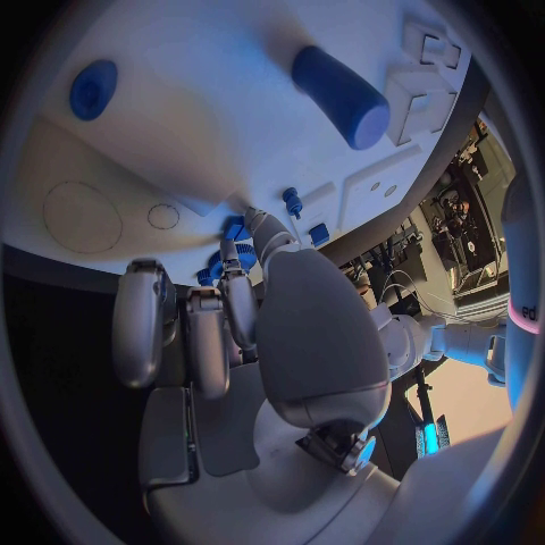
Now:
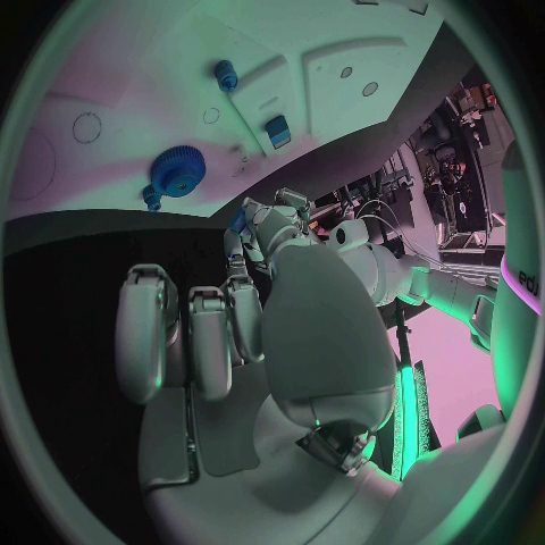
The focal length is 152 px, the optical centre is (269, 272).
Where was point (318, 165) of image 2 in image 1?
[340, 246]
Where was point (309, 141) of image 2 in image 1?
[337, 234]
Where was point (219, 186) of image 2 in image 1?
[259, 271]
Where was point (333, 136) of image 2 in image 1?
[356, 226]
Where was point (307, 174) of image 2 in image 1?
[330, 254]
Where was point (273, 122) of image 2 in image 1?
[316, 228]
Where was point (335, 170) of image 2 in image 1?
[353, 247]
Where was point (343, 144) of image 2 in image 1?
[362, 228]
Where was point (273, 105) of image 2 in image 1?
[318, 217]
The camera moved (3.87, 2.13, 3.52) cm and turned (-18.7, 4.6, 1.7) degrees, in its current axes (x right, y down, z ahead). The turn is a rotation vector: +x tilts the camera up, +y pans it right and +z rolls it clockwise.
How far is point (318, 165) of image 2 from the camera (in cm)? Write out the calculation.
Same point in image 1: (340, 246)
Lens distortion: too large to triangulate
Depth ≈ 29.5 cm
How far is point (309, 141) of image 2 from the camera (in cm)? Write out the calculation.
Same point in image 1: (337, 234)
Lens distortion: too large to triangulate
Depth ≈ 19.3 cm
